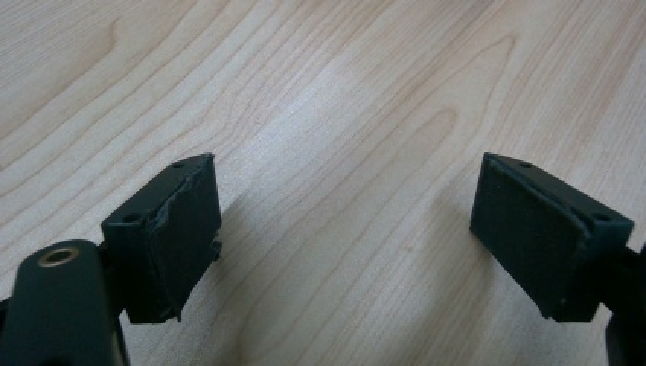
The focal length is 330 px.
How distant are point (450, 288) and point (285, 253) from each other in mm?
48

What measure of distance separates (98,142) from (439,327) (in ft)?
0.403

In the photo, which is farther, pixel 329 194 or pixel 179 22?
pixel 179 22

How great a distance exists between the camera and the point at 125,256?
0.193ft

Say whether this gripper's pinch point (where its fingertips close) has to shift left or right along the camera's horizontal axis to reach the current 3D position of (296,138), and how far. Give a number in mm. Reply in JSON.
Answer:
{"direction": "left", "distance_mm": 19}

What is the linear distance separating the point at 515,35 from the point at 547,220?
0.333 ft

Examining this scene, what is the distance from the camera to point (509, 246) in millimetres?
79

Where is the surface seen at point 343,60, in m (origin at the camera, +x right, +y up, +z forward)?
(0.008, 0.048, 0.128)

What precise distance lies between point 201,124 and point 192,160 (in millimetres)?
38

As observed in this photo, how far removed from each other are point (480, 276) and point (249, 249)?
68 mm

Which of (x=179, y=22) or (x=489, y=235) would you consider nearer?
(x=489, y=235)

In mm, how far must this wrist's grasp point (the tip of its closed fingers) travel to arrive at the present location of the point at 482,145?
47

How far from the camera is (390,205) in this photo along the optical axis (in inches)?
4.07

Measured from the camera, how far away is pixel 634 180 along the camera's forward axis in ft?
0.352

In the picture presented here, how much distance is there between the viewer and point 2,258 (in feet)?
0.314

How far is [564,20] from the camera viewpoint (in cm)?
13.8

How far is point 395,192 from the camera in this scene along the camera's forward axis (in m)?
0.105

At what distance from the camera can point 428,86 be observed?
0.123m

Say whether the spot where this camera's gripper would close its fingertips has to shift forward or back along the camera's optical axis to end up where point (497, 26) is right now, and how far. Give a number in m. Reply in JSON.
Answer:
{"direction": "forward", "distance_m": 0.025}

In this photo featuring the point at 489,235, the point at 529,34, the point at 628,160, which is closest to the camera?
the point at 489,235

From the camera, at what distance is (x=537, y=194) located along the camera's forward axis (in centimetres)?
6.9

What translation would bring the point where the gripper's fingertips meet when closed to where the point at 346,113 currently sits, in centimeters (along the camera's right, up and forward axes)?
(-0.1, 2.7, 0.6)

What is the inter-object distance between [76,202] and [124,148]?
0.072ft

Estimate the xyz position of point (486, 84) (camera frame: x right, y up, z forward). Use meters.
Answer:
(0.061, 0.037, 0.123)

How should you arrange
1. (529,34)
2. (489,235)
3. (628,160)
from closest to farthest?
(489,235) < (628,160) < (529,34)

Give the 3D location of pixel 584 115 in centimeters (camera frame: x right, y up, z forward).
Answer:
(9.4, 2.5, 11.8)
